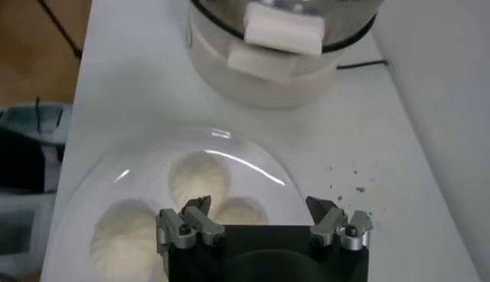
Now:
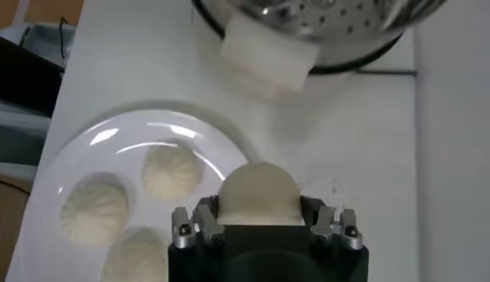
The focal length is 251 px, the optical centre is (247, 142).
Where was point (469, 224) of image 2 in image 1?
out of view
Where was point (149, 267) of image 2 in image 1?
out of view
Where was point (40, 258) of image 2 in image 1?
out of view
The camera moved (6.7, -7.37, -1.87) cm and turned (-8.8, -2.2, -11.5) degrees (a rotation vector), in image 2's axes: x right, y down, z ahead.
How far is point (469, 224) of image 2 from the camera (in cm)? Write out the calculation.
Same point in image 1: out of view, so can't triangulate
Estimated depth ≈ 34.2 cm
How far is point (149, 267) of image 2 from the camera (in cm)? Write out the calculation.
Same point in image 1: out of view, so can't triangulate
Estimated depth ≈ 32.6 cm
